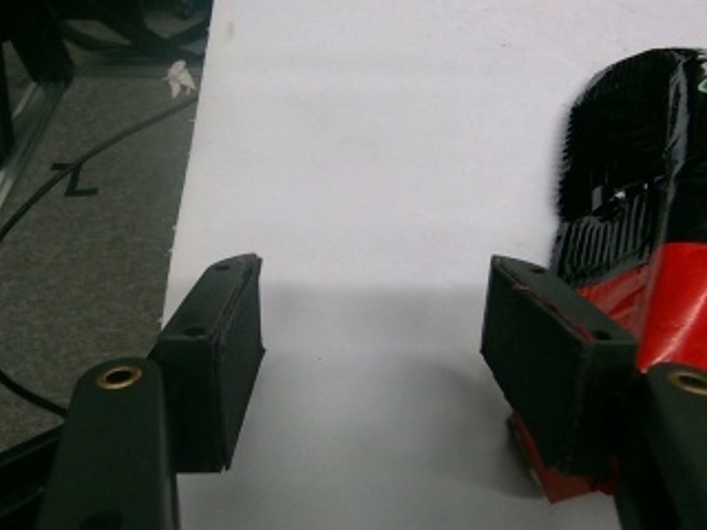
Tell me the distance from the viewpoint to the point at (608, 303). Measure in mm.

104 mm

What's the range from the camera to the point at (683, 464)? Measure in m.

0.052 m

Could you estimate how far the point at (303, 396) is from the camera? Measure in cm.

11.3 cm

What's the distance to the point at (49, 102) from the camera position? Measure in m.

1.184 m

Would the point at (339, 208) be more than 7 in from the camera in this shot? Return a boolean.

False

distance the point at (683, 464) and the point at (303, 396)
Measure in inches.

3.1 in

